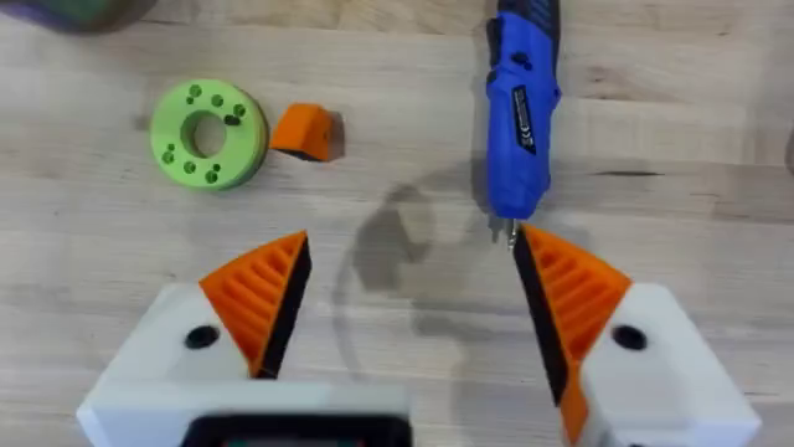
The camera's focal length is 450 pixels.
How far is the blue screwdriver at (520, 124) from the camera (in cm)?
32.5
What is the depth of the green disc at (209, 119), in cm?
35.5
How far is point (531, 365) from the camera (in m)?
0.37
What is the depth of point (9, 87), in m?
0.38
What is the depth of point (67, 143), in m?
0.38
